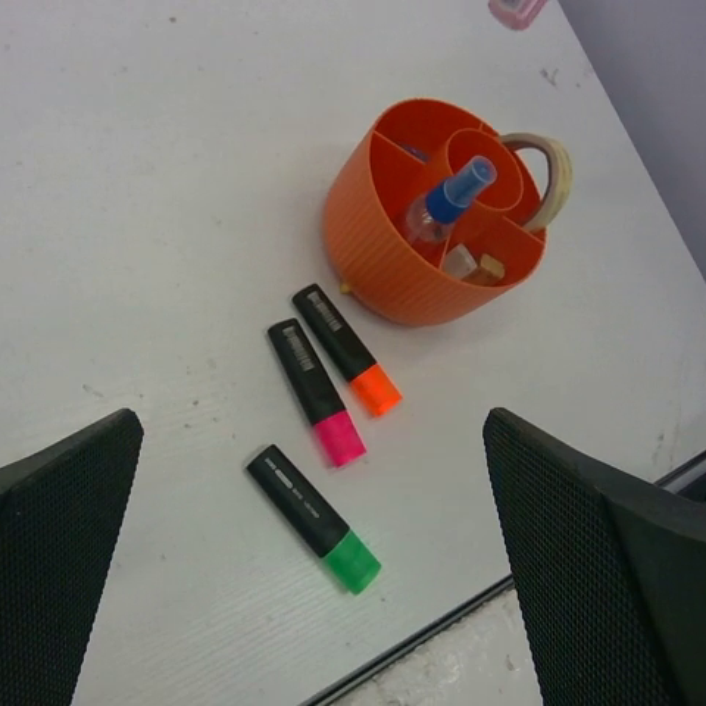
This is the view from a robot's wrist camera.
(1) Project the fingertip-to-cream tape roll at <552, 165> vector onto the approach axis: how long is it?
(a) 7.6cm
(b) 27.4cm
(c) 52.1cm
(d) 14.4cm
Solution: b
(2) Where does the blue marker at <461, 184> sit laterally compared with the fingertips?
(a) left: 7.7cm
(b) right: 7.7cm
Solution: b
(3) By how much should the gripper move forward to bring its tips level with the blue marker at <461, 184>?
(a) 5.5cm
(b) 10.5cm
(c) 19.9cm
(d) 37.8cm
Solution: c
